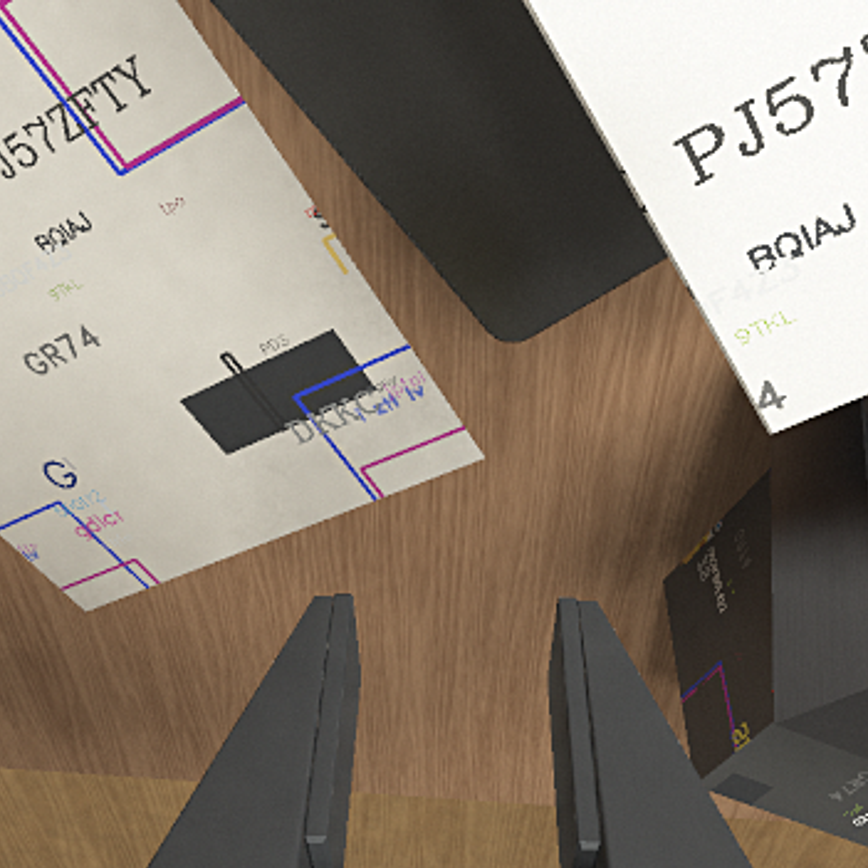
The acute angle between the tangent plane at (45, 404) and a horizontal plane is 0°.
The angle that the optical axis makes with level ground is 52°.
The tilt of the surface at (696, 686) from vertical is 0°.
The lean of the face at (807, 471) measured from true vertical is 0°.
